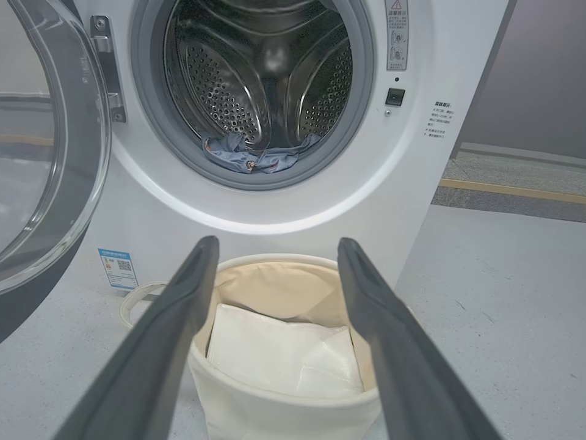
Question: Point (x=267, y=387) vs point (x=110, y=24), which is nearer the lens?
Answer: point (x=110, y=24)

Question: How far back from the lens is point (x=453, y=49) (cm)? Just the number.
Answer: 35.0

Question: Point (x=55, y=139) from point (x=267, y=387), distance (cm)? Just the number.
Answer: 43.9

Question: camera to point (x=85, y=73) distance pls
In cm, please. Just the number.
Answer: 33.8

